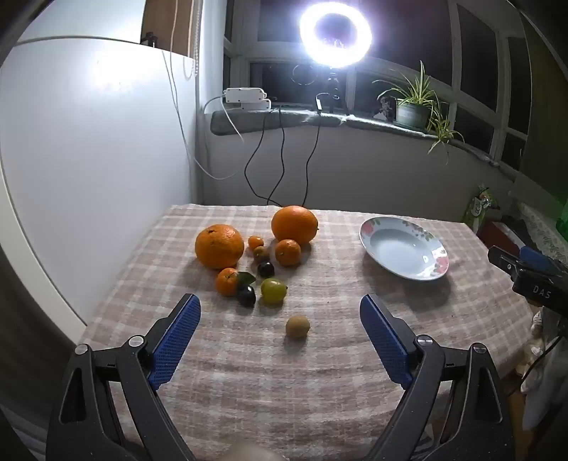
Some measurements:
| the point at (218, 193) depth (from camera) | 0.758 m. |
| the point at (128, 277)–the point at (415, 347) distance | 0.371 m. |
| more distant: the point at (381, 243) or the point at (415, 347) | The point at (381, 243). |
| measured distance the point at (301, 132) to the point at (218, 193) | 0.362 m. |
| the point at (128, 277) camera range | 0.287 m. |
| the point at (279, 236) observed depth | 0.357 m. |
